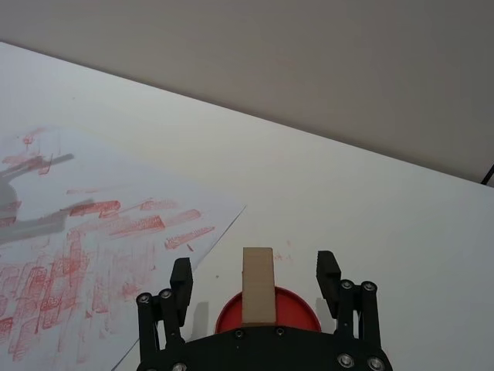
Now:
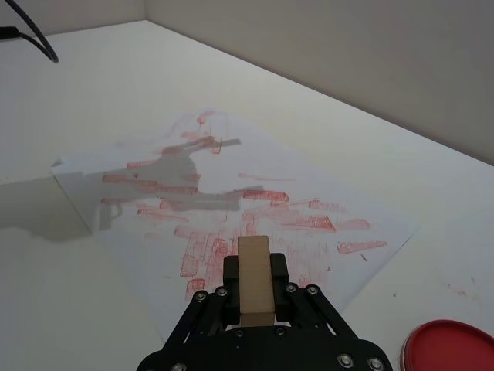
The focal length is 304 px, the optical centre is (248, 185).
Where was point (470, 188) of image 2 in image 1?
[294, 159]
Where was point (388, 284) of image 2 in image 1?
[212, 266]
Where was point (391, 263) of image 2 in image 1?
[217, 246]
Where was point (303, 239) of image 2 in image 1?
[131, 244]
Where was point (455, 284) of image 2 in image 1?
[273, 250]
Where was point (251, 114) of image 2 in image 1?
[88, 124]
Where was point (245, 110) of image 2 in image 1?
[82, 121]
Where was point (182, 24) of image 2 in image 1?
[11, 31]
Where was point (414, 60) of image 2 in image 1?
[234, 48]
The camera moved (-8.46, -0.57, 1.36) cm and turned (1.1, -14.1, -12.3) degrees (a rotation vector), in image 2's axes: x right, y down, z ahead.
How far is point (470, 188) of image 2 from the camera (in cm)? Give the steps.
In image 1: (294, 159)
Lens distortion: small
With the camera's turn undone = (294, 159) rotated by (-1.1, 14.1, 12.3) degrees = (379, 183)
Disparity in x = 379 − 470 = -91 px
Pixels from centre = 379 − 248 = 131 px
Depth = (focal length × move right − pixels from centre × move ahead) ÷ disparity = (304 × (-8.46) − 131 × 1.36) ÷ (-91) = (-2571.84 − 178.16) ÷ (-91) = -2750 ÷ (-91) = 30.2 cm
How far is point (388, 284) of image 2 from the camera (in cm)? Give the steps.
In image 1: (212, 266)
Lens distortion: small
With the camera's turn undone = (212, 266) rotated by (-1.1, 14.1, 12.3) degrees = (269, 270)
Disparity in x = 269 − 388 = -119 px
Pixels from centre = 269 − 248 = 21 px
Depth = (focal length × move right − pixels from centre × move ahead) ÷ disparity = (304 × (-8.46) − 21 × 1.36) ÷ (-119) = (-2571.84 − 28.56) ÷ (-119) = -2600.4 ÷ (-119) = 21.9 cm
